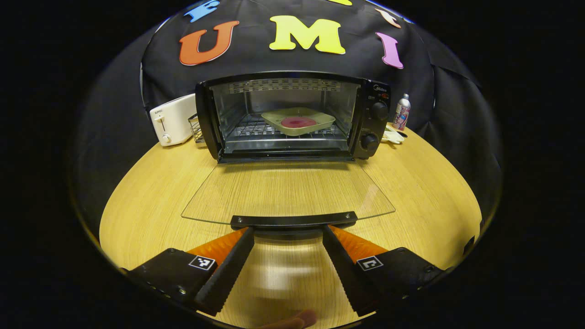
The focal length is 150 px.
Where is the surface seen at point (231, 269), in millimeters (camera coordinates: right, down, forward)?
(-41, 81, 72)

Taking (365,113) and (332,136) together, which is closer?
(365,113)

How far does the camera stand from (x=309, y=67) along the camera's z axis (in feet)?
1.434

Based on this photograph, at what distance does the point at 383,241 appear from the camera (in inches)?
5.67

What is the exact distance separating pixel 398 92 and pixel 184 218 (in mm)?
949

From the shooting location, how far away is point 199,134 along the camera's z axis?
0.336 m

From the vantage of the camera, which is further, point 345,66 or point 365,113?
point 345,66

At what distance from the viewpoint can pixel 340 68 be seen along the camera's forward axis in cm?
43.8

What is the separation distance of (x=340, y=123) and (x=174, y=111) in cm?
43.4

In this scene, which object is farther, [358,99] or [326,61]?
[326,61]

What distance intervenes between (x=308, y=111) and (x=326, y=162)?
0.538ft

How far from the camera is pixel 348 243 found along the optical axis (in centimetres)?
9.9

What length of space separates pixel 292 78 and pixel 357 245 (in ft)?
0.769

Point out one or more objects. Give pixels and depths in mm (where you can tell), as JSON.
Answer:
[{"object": "door handle", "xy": [293, 220]}, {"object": "wooden table", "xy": [151, 192]}, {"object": "oven", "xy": [292, 116], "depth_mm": 324}, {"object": "wire rack", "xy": [256, 130]}]

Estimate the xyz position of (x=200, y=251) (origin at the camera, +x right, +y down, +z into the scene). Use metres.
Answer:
(-0.070, 0.074, 0.079)

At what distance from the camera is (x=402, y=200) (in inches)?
7.77

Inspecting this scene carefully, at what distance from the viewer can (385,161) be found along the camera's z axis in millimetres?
285

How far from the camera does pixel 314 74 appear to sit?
165mm
